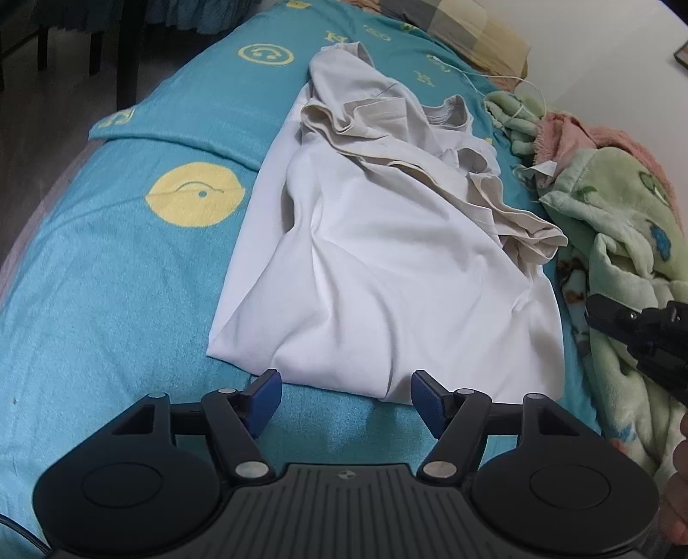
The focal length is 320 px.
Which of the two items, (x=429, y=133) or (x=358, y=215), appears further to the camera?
(x=429, y=133)

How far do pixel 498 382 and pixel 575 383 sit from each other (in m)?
0.250

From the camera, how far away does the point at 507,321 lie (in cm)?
25.7

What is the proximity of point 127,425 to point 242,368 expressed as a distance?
92 millimetres

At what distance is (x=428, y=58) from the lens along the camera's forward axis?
24.02 inches

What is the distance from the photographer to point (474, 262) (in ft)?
0.761

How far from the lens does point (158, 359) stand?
147mm

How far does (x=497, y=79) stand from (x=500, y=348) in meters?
1.022

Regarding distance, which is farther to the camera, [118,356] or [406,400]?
[406,400]

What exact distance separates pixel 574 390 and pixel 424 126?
0.392 metres

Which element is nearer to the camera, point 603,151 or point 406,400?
point 406,400

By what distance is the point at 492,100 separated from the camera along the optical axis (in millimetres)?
688

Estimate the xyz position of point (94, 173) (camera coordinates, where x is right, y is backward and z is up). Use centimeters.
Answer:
(-20.2, -18.1, 10.0)

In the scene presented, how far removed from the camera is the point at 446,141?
1.137 feet

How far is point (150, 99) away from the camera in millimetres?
240

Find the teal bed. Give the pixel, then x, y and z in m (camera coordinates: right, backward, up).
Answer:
(108,267), at (-0.143, -0.152, 0.019)

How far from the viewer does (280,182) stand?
0.703 feet

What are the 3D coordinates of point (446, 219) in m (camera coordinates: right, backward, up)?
(0.070, -0.214, 0.056)
